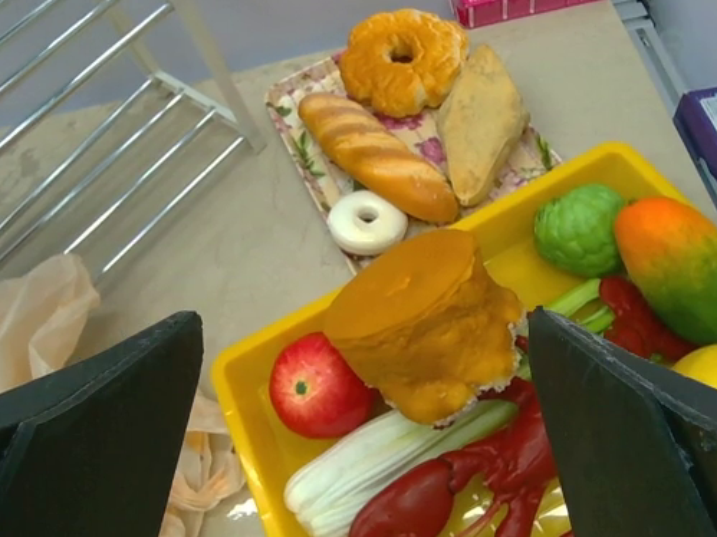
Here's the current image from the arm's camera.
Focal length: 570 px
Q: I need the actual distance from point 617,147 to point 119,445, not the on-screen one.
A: 43.8 centimeters
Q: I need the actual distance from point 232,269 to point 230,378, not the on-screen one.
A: 14.4 centimeters
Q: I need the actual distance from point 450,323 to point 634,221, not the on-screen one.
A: 15.5 centimeters
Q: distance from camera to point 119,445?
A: 10.2 centimeters
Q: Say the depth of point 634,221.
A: 37.8 centimeters
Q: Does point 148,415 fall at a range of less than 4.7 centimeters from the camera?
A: No
